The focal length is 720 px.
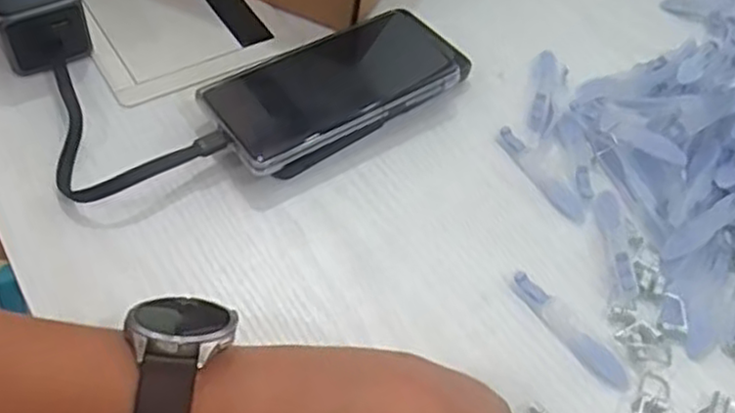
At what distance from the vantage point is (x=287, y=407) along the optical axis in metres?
0.289

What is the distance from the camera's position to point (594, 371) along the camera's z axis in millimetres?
380

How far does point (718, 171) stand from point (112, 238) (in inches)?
14.09

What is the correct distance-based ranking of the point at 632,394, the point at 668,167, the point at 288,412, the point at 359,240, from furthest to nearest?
the point at 668,167
the point at 359,240
the point at 632,394
the point at 288,412

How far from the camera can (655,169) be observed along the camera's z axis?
454mm

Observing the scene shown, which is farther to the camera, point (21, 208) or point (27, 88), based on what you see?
point (27, 88)

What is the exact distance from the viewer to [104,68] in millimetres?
456

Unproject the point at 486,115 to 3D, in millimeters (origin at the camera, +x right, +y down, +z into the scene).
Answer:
(78, -60, 477)

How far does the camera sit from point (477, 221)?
422 millimetres

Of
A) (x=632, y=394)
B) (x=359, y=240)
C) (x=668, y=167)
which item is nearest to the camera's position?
(x=632, y=394)

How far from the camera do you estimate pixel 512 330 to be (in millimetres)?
388

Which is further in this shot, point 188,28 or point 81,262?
point 188,28

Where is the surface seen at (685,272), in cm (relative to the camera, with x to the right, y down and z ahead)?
(17.9, 3.7, 41.5)

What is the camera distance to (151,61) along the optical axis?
46.7cm

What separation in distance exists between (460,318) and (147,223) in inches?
7.03

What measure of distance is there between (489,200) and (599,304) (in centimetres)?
8.5

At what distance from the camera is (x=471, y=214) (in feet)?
1.391

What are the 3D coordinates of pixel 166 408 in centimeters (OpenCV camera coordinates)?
(-8.0, 8.0, 28.8)

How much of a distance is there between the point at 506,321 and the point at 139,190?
21.5cm

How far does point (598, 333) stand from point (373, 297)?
4.72 inches

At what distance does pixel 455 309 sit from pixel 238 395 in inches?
5.52

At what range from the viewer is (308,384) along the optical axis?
0.299 metres

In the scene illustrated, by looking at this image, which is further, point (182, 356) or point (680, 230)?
point (680, 230)
